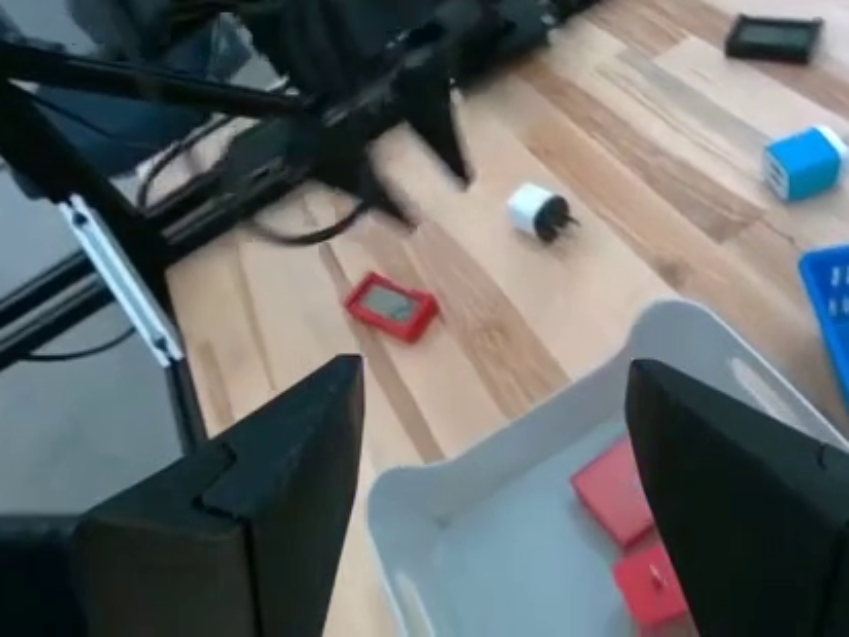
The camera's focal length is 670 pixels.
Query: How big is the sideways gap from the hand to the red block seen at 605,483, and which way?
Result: Close to 7.7 centimeters to the right.
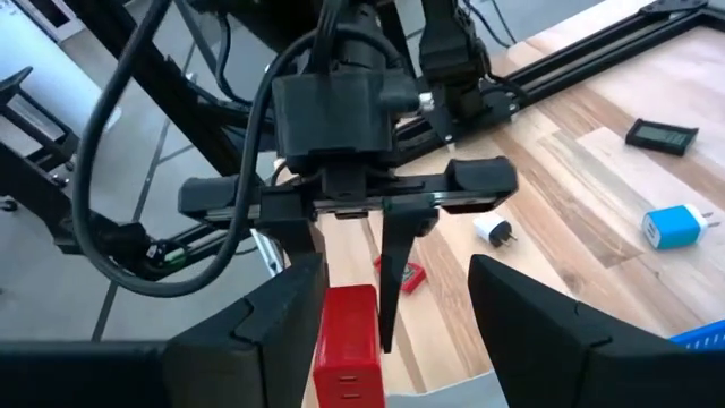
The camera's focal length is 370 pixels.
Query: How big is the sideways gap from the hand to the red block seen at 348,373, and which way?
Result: Close to 1.6 centimeters to the left.
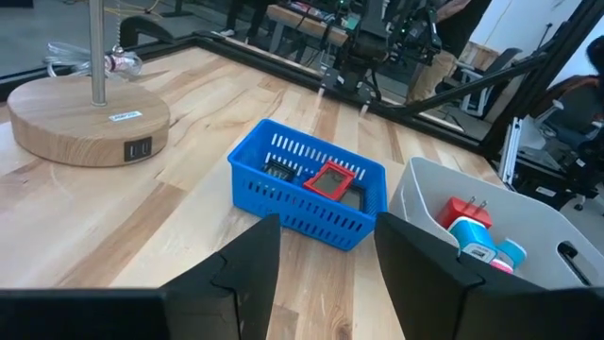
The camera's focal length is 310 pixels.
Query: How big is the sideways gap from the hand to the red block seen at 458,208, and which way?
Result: Close to 15.9 centimeters to the right.
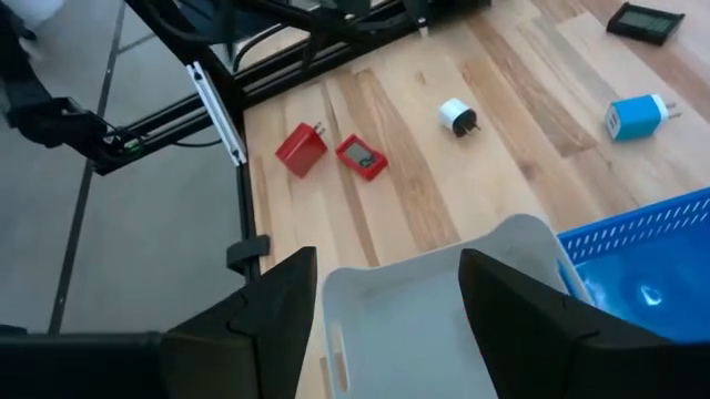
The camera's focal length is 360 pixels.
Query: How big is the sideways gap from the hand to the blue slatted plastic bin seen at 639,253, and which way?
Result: Close to 24.2 centimeters to the right.
